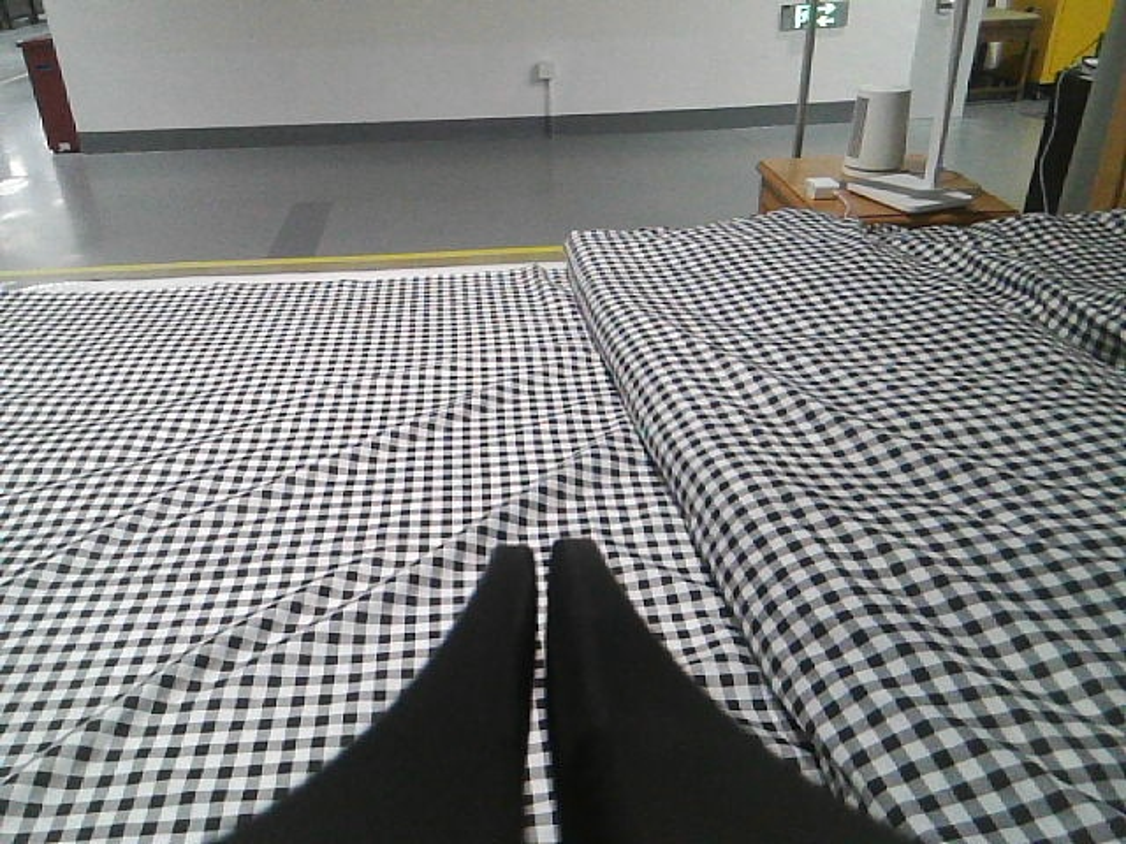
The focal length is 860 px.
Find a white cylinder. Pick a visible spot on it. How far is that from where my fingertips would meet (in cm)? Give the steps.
Where the fingertips would meet: at (549, 602), depth ≈ 12.0 cm
White cylinder: at (877, 145), depth ≈ 191.6 cm
Forward = object depth − fingertip depth = 191.6 − 12.0 = 179.6 cm
Right of the fingertips ≈ 72.3 cm
Down from the fingertips ≈ -56.2 cm
Distance = √(forward² + right² + down²) = √(179.6² + 72.3² + (-56.2)²) = 201.6 cm
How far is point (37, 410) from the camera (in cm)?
110.0
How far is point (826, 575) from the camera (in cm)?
65.7
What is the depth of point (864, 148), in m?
1.93
